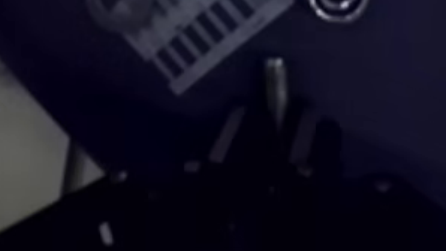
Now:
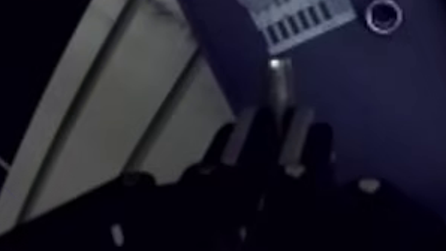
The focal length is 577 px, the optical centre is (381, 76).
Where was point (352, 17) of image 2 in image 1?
[289, 2]
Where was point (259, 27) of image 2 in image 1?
[146, 56]
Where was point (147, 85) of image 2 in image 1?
[31, 171]
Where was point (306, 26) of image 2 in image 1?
[217, 36]
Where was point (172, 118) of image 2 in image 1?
hidden
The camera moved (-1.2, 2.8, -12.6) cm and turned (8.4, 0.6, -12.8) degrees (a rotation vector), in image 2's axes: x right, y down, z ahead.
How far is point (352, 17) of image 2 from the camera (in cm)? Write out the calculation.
In image 1: (289, 2)
Lens distortion: small
Without the rotation = (289, 2) rotated by (-8.4, -0.6, 12.8) degrees = (293, 67)
Parallax in x = 293 - 352 = -59 px
Pixels from centre = 293 - 381 = -88 px
Depth = (focal length * move right - pixels from centre * move ahead) / parallax = (577 * (-1.2) - (-88) * (-12.6)) / (-59) = (-692.4 - 1108.8) / (-59) = -1801.2 / (-59) = 30.5 cm
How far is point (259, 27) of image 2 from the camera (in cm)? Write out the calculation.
In image 1: (146, 56)
Lens distortion: too large to triangulate
Estimated depth ≈ 29.8 cm
